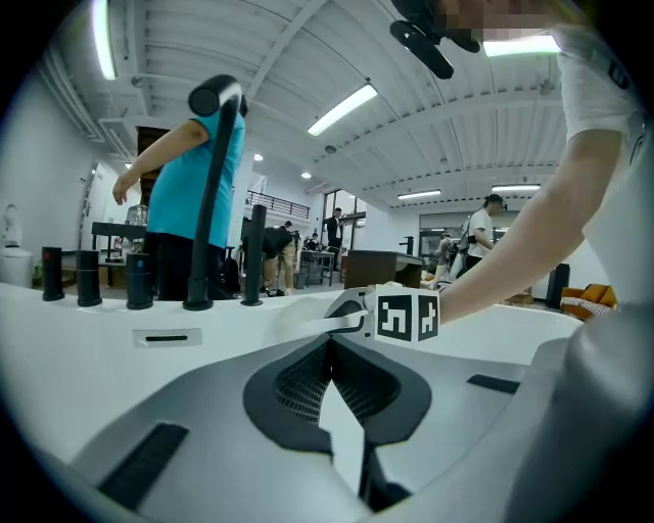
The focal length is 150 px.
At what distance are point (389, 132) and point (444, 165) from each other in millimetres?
1640

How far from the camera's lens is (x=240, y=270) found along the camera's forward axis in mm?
2210

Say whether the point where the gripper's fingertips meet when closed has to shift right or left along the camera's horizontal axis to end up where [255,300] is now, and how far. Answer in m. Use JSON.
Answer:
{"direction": "left", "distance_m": 0.142}

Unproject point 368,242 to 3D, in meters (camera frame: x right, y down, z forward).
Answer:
(1.482, -0.575, 5.525)

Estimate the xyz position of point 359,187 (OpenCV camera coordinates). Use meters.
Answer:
(0.898, -2.039, 4.158)

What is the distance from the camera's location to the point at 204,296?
0.677 ft

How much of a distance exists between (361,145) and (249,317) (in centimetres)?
296.2

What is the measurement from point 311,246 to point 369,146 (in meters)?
2.123

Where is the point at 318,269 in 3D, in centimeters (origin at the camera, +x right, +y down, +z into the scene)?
(-21.2, 24.2, 338.7)

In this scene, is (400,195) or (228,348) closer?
(228,348)

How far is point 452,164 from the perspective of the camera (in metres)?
2.377

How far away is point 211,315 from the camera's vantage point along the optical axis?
0.194 m

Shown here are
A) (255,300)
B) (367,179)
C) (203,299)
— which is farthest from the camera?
(367,179)

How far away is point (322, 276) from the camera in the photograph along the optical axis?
3.537 metres

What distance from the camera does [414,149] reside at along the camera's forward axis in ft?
7.508

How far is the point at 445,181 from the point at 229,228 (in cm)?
467.6

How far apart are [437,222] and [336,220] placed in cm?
359.9

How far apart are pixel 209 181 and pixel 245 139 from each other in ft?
10.129

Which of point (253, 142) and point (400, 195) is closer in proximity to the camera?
point (253, 142)

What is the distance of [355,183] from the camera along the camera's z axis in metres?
4.016

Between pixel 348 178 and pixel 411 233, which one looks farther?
pixel 411 233

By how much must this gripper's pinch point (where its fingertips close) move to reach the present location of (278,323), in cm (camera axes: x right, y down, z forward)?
(-9.9, 6.7, 15.5)

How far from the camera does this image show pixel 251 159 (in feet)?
7.541

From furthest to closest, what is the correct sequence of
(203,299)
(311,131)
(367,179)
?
(367,179), (311,131), (203,299)

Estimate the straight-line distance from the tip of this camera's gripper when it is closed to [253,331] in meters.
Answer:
0.200

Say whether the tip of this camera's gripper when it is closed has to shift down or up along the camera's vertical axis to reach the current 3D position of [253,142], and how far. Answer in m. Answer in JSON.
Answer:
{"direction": "up", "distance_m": 2.162}

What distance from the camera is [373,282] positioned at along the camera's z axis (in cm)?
112.2
